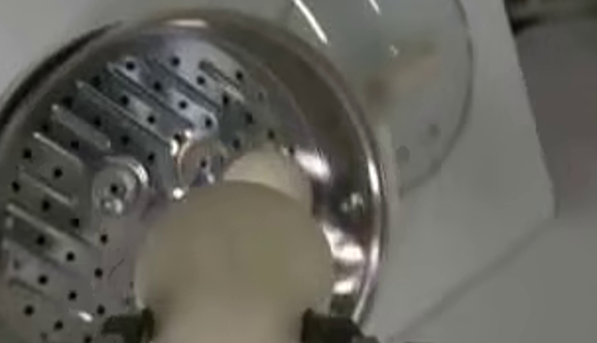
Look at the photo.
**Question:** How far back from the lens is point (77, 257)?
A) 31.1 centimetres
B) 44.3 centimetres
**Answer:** B

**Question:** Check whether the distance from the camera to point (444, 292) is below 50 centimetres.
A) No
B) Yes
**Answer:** A

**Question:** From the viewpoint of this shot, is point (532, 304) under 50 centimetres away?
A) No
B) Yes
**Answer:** A

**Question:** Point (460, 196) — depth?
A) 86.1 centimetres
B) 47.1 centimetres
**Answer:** A

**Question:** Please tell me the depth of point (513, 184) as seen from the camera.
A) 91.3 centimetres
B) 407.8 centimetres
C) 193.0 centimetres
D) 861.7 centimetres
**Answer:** A

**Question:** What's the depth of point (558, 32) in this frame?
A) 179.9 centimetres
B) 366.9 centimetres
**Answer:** A

